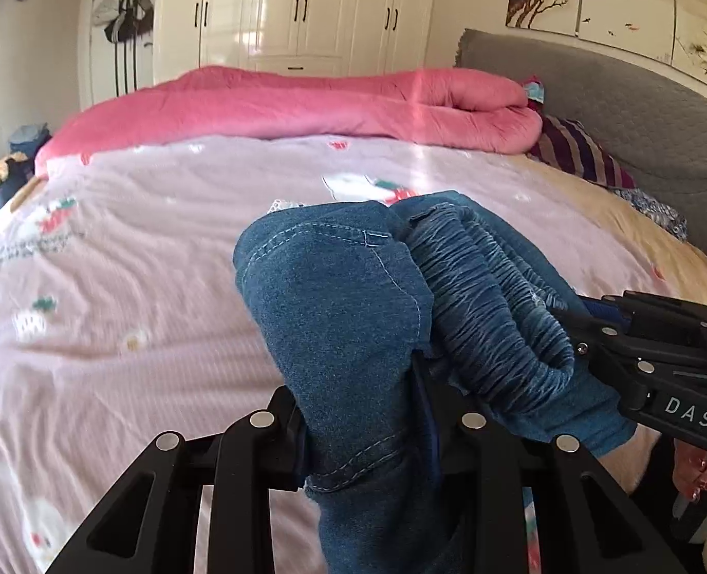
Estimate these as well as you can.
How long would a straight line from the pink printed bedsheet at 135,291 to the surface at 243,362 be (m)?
0.147 metres.

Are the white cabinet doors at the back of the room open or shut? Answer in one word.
Shut

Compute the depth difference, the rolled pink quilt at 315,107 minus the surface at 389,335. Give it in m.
0.519 metres.

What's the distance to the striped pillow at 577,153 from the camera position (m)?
0.829 metres.

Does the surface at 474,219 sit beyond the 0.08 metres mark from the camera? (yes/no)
Yes.

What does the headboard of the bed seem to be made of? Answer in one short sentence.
It seems to be padded with grey fabric.

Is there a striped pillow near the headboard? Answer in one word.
Yes

